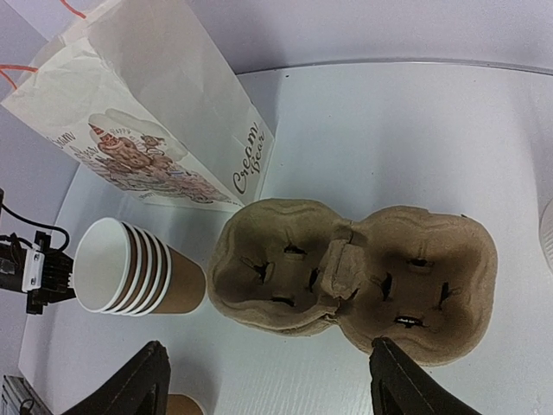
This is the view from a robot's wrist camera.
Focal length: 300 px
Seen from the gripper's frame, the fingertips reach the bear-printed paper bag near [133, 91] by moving 0.095 meters to the left, 0.080 meters up and 0.144 meters forward.
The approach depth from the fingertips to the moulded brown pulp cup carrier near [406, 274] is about 0.105 meters.
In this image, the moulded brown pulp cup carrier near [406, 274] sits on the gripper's right.
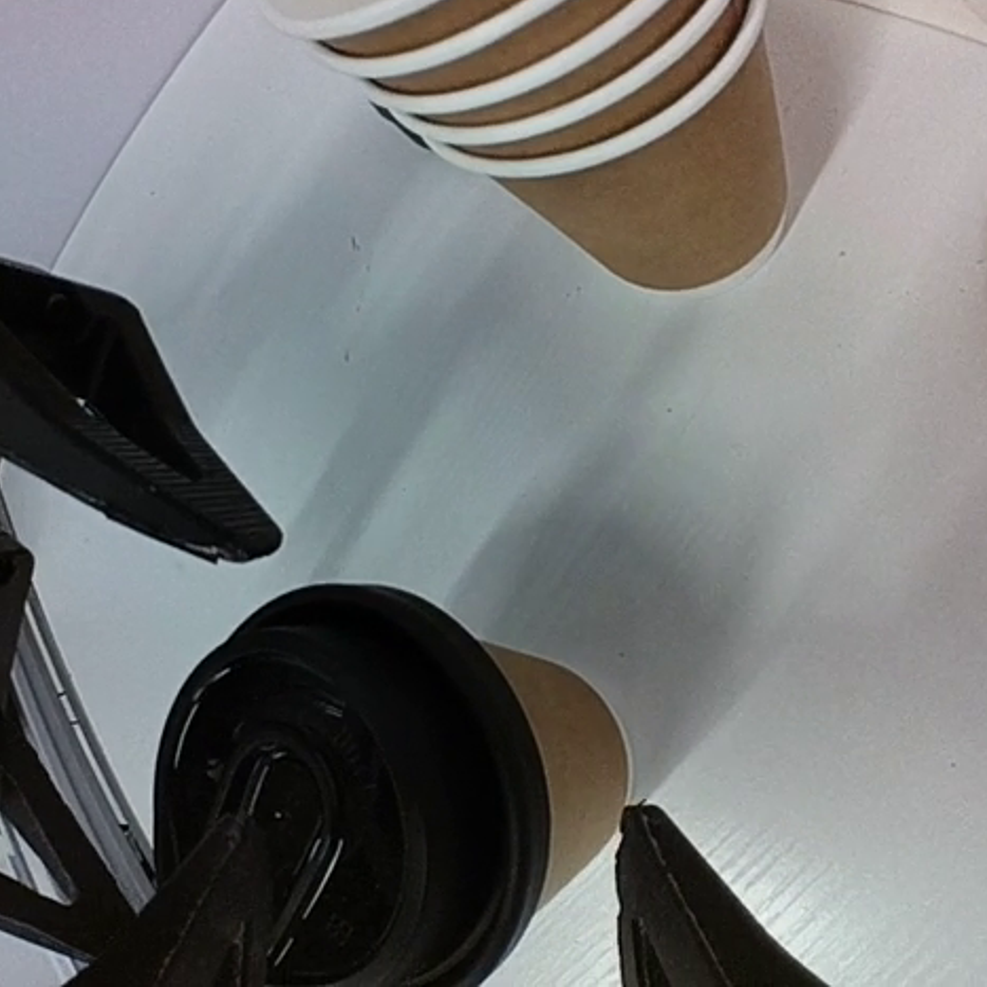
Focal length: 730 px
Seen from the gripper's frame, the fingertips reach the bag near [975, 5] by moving 0.166 meters to the right, 0.154 meters up and 0.136 meters forward.
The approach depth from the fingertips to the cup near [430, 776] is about 0.014 meters.
